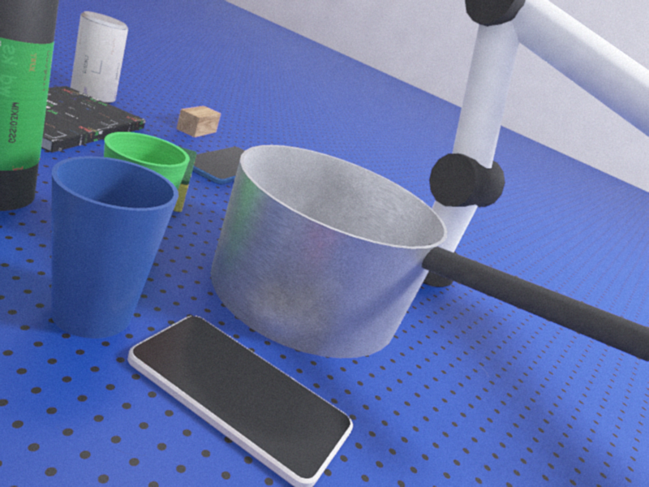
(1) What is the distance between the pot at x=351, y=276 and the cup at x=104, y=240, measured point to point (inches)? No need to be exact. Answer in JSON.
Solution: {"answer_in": 7}
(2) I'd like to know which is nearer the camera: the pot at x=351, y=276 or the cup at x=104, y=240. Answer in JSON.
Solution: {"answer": "cup"}
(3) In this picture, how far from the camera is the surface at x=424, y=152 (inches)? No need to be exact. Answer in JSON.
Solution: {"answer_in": 54}
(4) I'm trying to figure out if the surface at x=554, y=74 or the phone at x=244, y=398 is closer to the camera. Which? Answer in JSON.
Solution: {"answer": "phone at x=244, y=398"}
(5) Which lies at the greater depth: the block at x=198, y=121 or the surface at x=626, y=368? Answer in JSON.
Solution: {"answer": "block at x=198, y=121"}
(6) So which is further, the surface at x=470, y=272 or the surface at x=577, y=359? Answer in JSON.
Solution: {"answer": "surface at x=577, y=359"}
